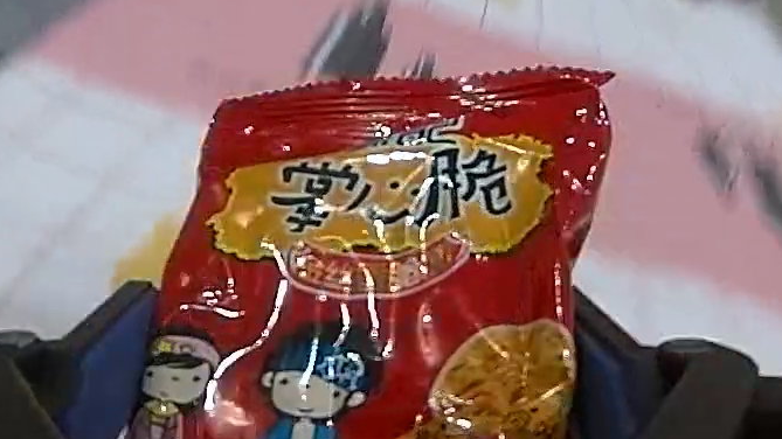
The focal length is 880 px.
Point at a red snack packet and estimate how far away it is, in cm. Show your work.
Location: (376, 245)
Endpoints: (164, 278), (572, 310)
Span in pixels = sqrt((572 - 164)**2 + (310 - 278)**2) = 409 px
True span ~ 5.6 cm
Distance = focal length * true span / span in pixels = 880 * 5.6 / 409 = 12.0 cm
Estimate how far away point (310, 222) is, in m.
0.120
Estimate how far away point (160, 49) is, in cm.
38.0
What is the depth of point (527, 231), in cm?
11.5
